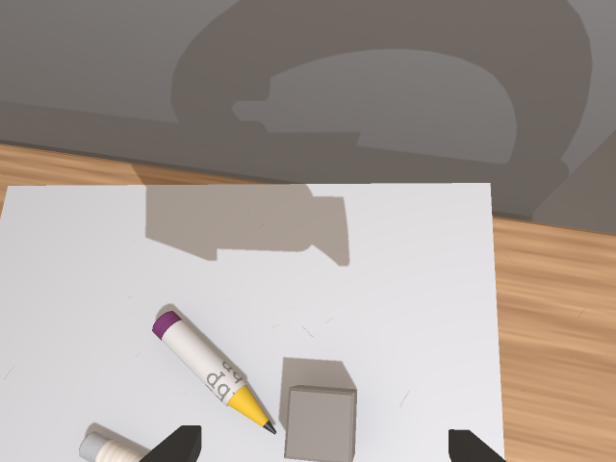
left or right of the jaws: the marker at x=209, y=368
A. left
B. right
A
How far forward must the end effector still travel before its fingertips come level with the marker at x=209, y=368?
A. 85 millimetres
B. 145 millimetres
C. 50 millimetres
B
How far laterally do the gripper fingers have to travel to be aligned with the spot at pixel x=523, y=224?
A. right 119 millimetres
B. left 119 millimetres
A
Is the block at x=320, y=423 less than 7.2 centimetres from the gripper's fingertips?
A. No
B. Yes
A
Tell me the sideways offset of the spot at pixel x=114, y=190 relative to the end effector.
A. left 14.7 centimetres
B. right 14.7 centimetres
A
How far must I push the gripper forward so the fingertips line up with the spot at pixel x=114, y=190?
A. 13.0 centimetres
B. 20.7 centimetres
B
